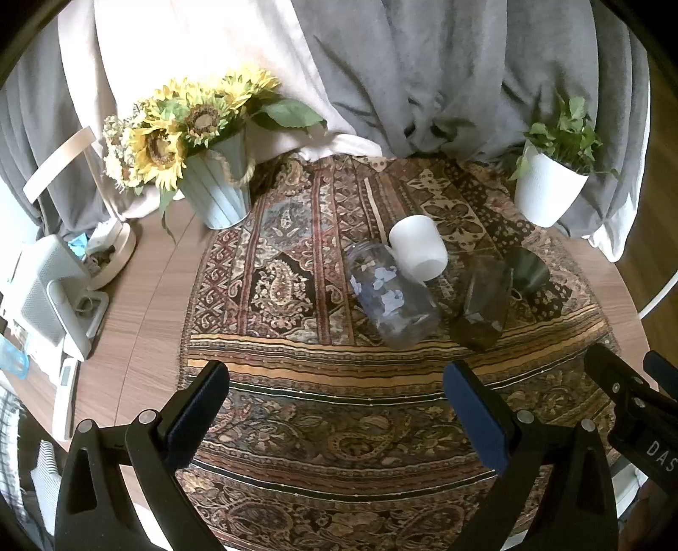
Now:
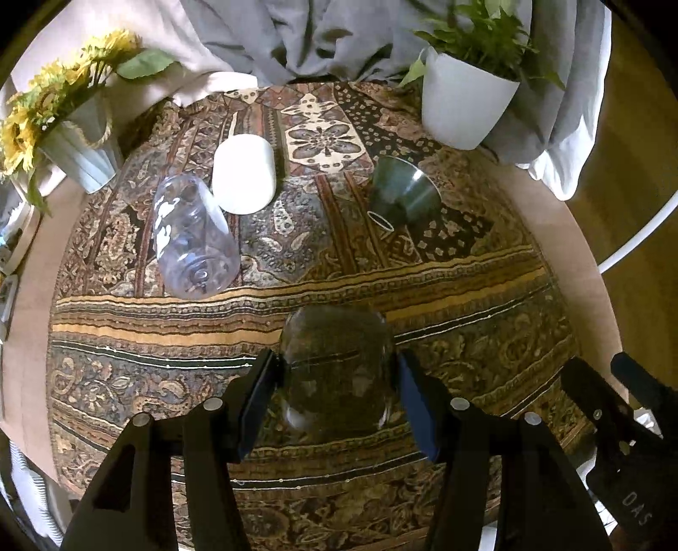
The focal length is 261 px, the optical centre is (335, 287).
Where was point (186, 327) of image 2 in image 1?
[385, 372]
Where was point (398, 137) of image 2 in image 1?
[503, 218]
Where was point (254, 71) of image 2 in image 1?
[374, 139]
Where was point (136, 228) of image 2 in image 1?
[302, 278]
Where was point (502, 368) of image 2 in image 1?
[582, 391]
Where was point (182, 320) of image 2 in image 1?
[379, 365]
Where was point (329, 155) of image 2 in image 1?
[462, 234]
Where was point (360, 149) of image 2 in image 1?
[482, 230]
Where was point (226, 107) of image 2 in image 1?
[353, 169]
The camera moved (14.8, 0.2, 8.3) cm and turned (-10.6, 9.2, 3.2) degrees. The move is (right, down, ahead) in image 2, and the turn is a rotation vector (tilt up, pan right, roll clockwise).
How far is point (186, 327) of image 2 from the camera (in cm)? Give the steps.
Match in image 1: (385, 372)
Lens distortion: too large to triangulate
Depth by eye ≈ 20.5 cm
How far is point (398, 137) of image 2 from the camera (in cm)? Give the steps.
Match in image 1: (503, 218)
Lens distortion: too large to triangulate
Depth by eye ≈ 33.8 cm
